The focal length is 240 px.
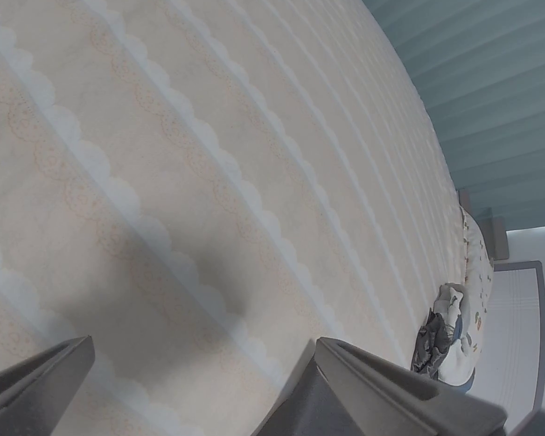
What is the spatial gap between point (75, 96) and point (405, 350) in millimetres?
556

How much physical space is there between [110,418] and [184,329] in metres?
0.071

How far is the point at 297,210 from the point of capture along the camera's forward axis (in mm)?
222

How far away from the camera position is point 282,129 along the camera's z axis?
0.226 metres

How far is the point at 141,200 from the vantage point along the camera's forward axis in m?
0.127

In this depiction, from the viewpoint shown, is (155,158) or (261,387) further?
(261,387)

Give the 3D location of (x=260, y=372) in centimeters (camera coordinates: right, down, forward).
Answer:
(-0.4, 11.9, 17.0)

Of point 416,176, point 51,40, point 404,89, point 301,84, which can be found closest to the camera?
point 51,40

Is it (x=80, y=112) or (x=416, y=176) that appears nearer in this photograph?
(x=80, y=112)

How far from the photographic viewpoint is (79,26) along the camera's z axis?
0.347 ft

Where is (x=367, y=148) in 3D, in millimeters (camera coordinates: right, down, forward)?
(146, -102, 361)

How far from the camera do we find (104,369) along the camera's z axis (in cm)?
9.6

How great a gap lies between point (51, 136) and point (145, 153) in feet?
0.189

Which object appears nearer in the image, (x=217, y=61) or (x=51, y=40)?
(x=51, y=40)

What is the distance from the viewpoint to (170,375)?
12.2 cm

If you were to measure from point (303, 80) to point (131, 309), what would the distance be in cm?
29.0

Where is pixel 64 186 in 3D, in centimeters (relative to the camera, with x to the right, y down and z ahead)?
(-10.8, -1.8, 9.6)

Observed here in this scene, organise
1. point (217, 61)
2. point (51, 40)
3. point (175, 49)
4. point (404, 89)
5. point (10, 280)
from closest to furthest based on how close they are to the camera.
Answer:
point (10, 280) → point (51, 40) → point (175, 49) → point (217, 61) → point (404, 89)

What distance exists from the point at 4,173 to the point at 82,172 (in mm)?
44

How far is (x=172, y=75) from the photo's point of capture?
0.504 ft

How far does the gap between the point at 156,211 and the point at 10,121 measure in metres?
0.103

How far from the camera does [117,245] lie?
0.113 metres

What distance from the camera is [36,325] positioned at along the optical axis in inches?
2.96
